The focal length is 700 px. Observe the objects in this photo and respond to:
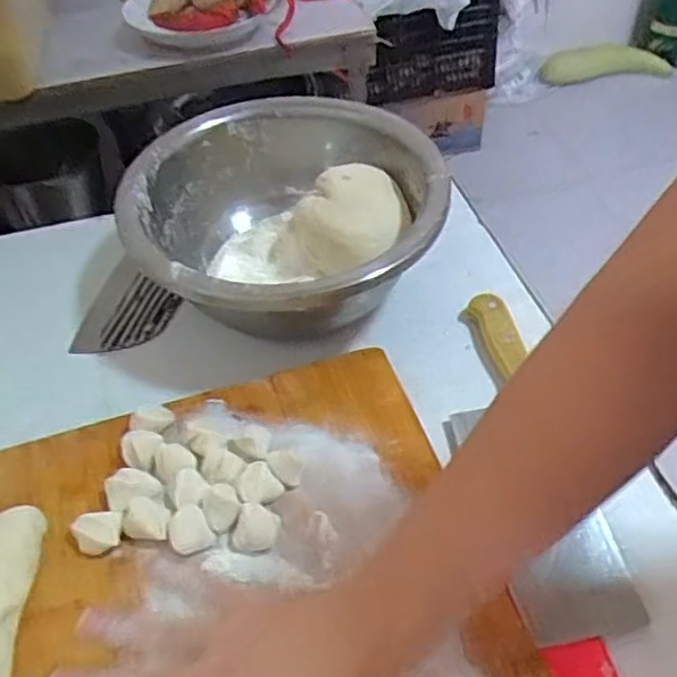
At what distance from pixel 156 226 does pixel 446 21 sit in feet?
4.414

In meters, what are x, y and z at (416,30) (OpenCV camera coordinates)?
(0.191, -0.759, 1.711)

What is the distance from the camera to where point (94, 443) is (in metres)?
0.521

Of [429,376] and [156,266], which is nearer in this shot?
[156,266]

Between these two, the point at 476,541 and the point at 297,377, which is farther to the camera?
the point at 297,377

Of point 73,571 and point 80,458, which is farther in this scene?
point 80,458

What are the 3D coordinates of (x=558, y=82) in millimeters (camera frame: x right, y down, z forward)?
(709, -827, 2245)

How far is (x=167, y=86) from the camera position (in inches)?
38.16

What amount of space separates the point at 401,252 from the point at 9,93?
2.173ft

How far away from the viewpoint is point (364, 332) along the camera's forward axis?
61.3cm

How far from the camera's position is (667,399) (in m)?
0.318

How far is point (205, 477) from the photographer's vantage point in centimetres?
48.0

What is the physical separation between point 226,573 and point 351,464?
0.371 feet

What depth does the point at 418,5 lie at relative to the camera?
1.632 metres

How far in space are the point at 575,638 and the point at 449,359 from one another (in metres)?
0.241

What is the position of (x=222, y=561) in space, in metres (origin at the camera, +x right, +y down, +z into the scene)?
(-0.075, 0.144, 0.449)

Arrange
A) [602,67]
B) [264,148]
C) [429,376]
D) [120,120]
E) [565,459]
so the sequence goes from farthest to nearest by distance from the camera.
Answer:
[602,67]
[120,120]
[264,148]
[429,376]
[565,459]

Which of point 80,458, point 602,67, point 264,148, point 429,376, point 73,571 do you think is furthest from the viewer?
point 602,67

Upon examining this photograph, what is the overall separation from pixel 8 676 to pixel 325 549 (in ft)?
0.649

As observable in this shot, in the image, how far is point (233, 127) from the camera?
68.9 cm

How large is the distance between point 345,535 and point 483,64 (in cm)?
177.8

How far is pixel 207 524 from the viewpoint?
457 mm

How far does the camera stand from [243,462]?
47.9 centimetres
